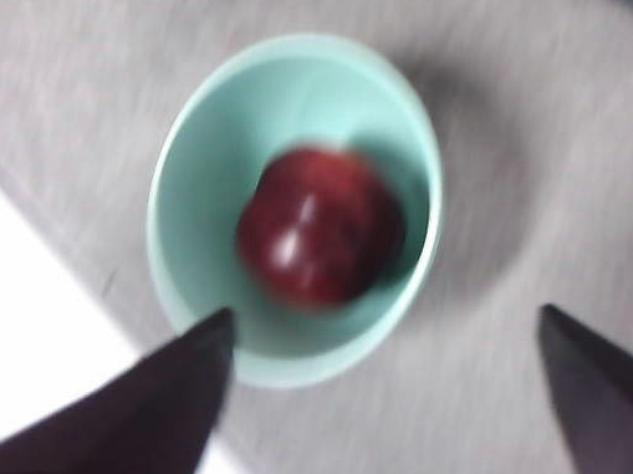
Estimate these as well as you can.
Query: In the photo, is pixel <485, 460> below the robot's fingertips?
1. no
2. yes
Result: 2. yes
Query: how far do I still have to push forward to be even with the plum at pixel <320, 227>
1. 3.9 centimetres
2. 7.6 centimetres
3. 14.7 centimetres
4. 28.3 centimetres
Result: 2. 7.6 centimetres
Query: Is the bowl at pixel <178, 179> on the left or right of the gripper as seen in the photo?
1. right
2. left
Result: 2. left
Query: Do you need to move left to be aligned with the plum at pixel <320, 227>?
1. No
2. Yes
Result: 2. Yes
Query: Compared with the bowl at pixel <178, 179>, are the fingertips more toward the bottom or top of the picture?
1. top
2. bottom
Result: 2. bottom
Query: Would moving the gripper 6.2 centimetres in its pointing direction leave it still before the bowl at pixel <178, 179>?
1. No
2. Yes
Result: 2. Yes
